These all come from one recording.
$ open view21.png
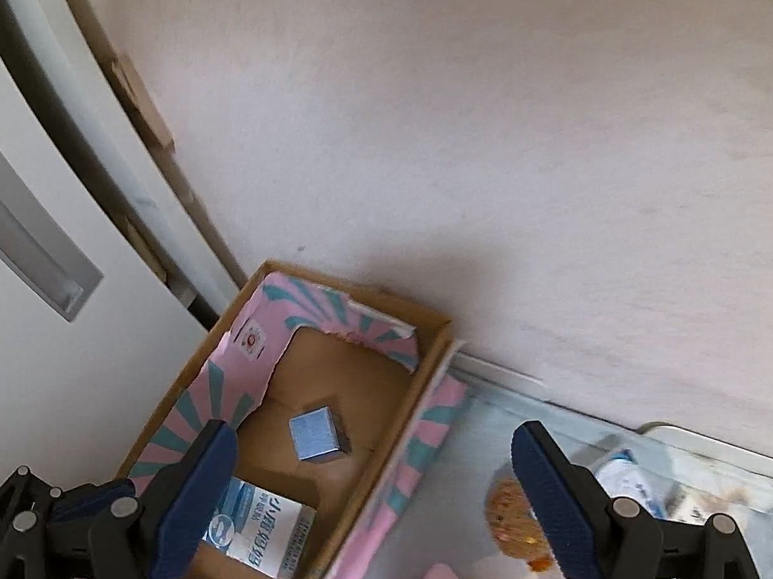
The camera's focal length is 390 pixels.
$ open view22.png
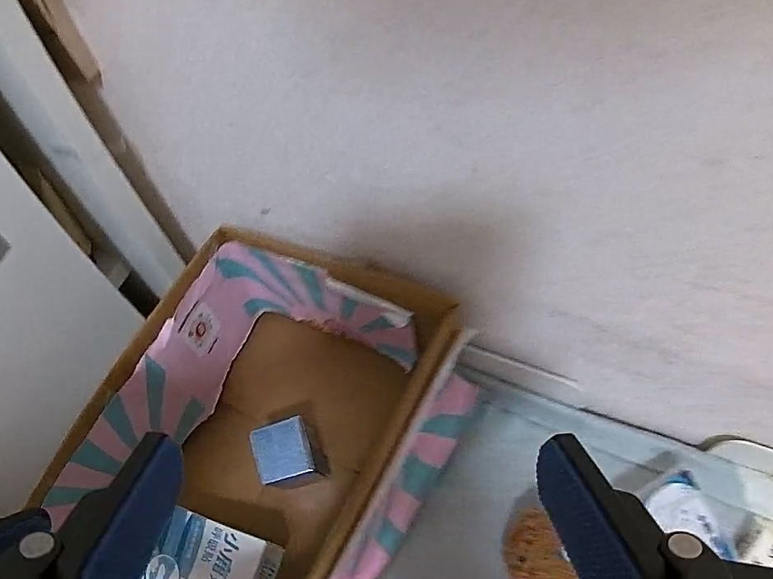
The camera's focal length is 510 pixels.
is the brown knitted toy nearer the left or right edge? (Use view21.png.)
right
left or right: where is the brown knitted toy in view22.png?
right
